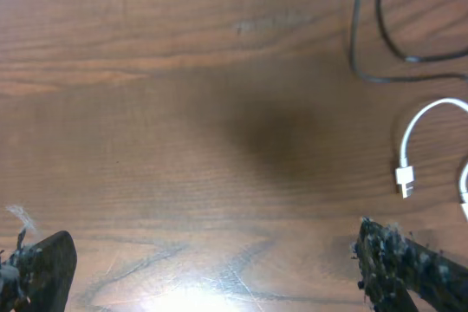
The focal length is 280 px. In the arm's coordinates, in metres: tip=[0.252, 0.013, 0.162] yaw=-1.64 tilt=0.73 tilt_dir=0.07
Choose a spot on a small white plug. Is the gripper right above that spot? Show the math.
Small white plug: pixel (405, 172)
Spot straight below the gripper: (231, 246)
Offset right in the picture ≈ 0.156 m
Offset up in the picture ≈ 0.063 m
Picture right, in the arm's axes = (cos(yaw), sin(yaw)) = (cos(-1.64), sin(-1.64)) = (-0.069, -0.998)
Picture up, in the arm's axes = (-sin(yaw), cos(yaw)) = (0.998, -0.069)
Move = offset right × picture right + offset up × picture up = 0.156 × (-0.069, -0.998) + 0.063 × (0.998, -0.069) = (0.052, -0.160) m
Goal = tip + move = (0.252, 0.013) + (0.052, -0.160) = (0.304, -0.147) m
Distance to move = √(0.052² + (-0.160)²) = 0.168 m
Lined up (within 0.02 m)? 0.168 ≥ 0.02, so no
